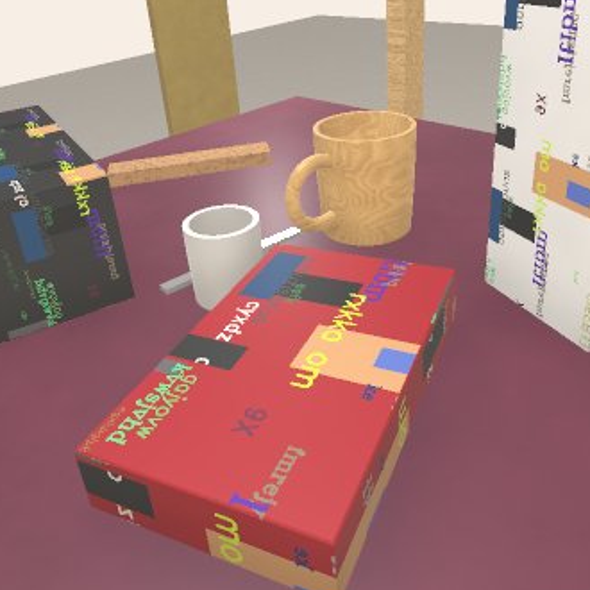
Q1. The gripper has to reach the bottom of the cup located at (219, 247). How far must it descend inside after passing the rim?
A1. 4.7 cm.

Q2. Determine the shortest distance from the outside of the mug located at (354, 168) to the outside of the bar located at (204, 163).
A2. 13.3 cm.

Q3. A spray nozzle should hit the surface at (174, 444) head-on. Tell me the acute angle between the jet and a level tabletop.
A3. 90 deg.

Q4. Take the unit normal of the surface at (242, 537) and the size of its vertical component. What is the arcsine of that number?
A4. 0 deg.

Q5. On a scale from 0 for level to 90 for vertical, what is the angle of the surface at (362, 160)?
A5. 89 deg.

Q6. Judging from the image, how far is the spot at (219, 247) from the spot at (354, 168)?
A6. 11.3 cm.

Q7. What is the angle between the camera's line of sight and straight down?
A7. 58 deg.

